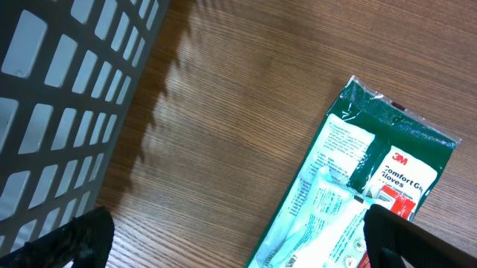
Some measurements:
sideways offset the packet at <380, 151> vs gripper
Report lengths in millimetres. Use signs: + is right.
+149
How far is the packet at <380, 151> in front of your fingers, counting only the direction they point? Report lengths in millimetres.
149
